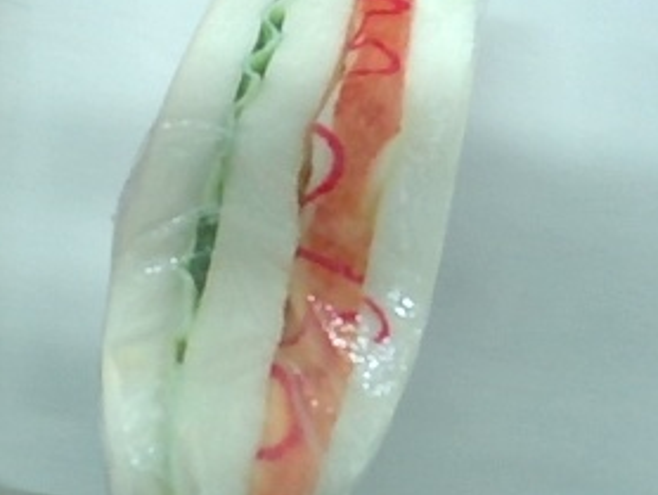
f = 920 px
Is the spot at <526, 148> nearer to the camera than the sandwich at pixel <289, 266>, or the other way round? sandwich at pixel <289, 266>
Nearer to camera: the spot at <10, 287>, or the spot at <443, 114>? spot at <443, 114>
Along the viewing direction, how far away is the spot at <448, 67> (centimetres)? 13.8
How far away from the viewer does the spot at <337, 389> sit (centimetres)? 12.3
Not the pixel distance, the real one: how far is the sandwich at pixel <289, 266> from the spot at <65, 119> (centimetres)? 18.1
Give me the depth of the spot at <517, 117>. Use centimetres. 28.9
